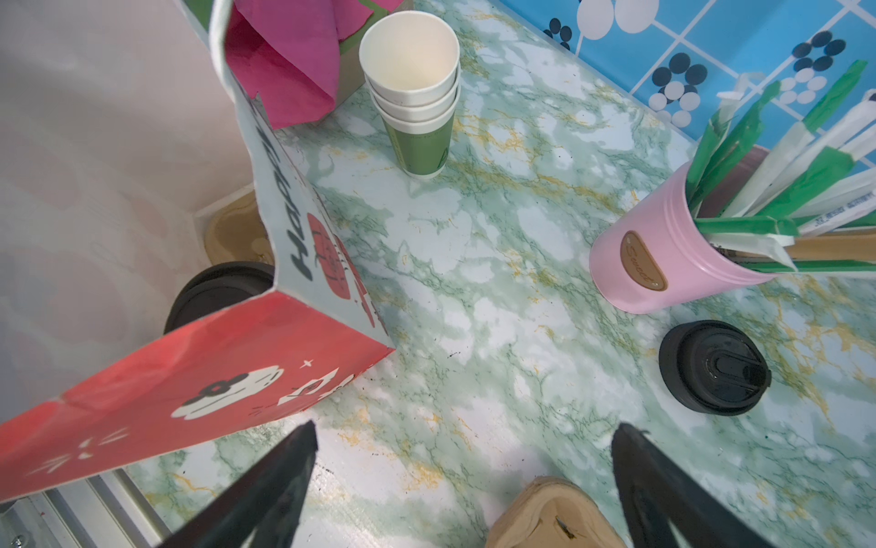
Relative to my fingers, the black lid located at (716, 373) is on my right.
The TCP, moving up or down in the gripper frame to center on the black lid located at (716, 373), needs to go 14 centimetres down.
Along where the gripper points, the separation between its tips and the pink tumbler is 18 centimetres.
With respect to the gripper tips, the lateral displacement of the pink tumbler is 17 centimetres to the right.
